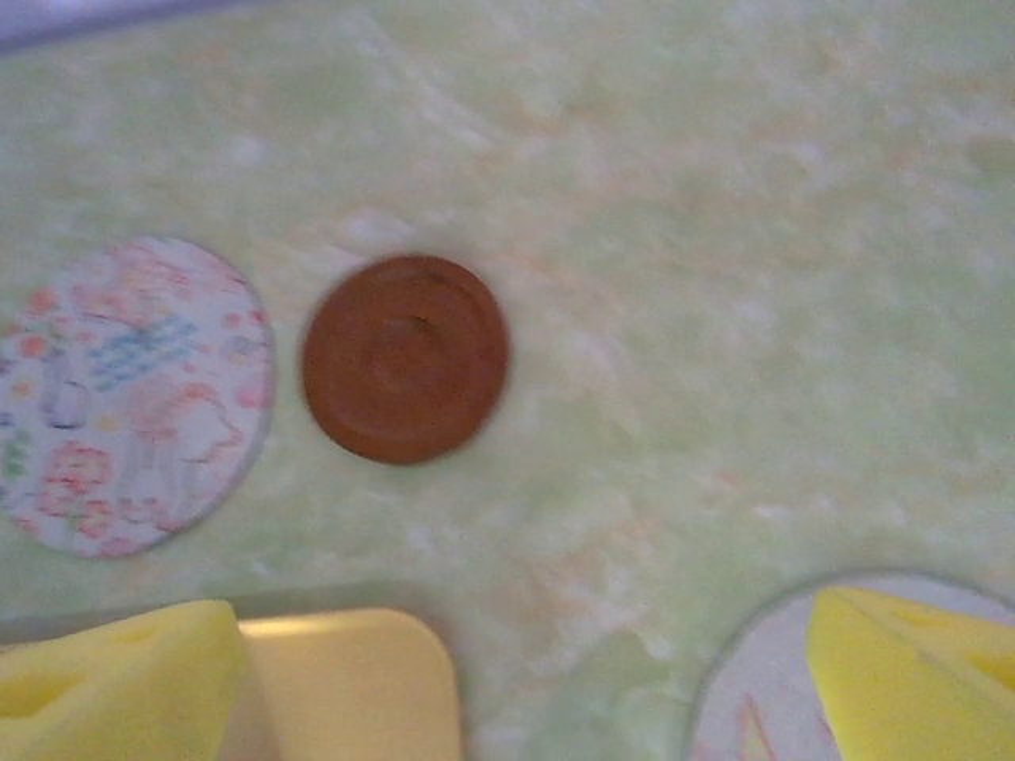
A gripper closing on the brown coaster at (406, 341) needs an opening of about 105 mm.
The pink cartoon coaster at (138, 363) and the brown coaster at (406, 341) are 156 mm apart.
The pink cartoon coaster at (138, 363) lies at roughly 340 mm from the camera.
